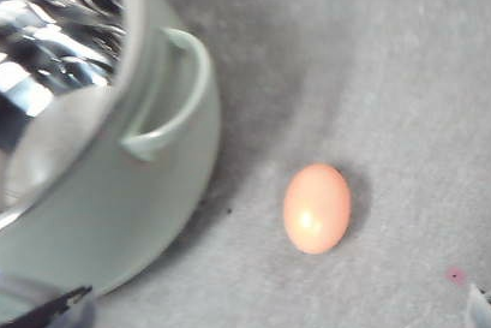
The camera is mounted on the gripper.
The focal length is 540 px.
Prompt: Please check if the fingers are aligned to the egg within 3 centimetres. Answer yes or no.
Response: No.

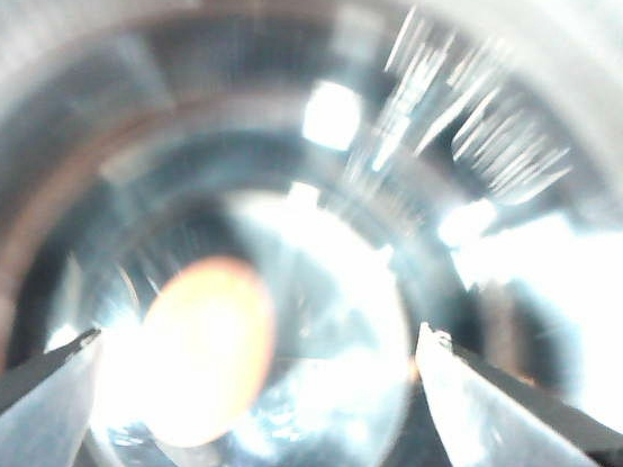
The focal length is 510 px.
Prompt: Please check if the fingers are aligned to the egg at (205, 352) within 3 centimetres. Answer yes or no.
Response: No.

